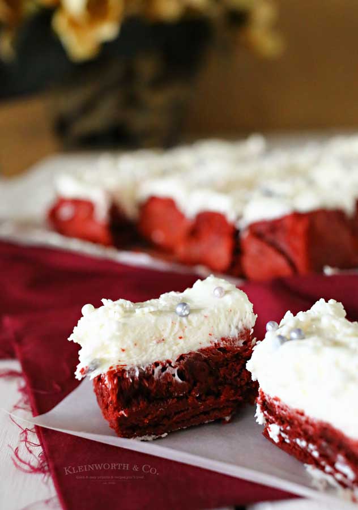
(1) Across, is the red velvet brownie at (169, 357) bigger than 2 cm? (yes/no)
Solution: Yes
